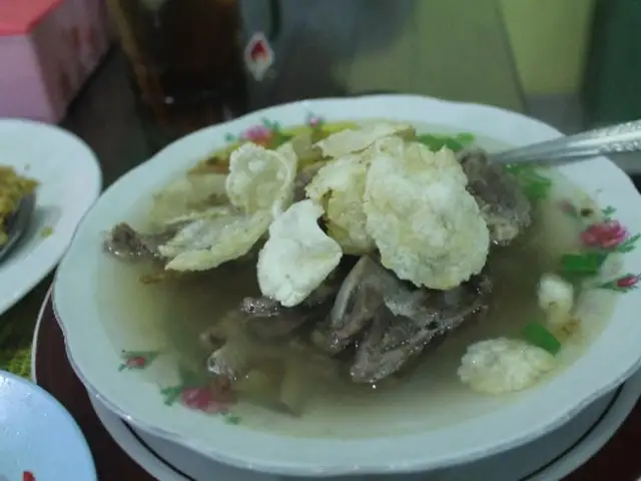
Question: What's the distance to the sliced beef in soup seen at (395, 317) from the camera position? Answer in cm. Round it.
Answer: Roughly 36 centimeters

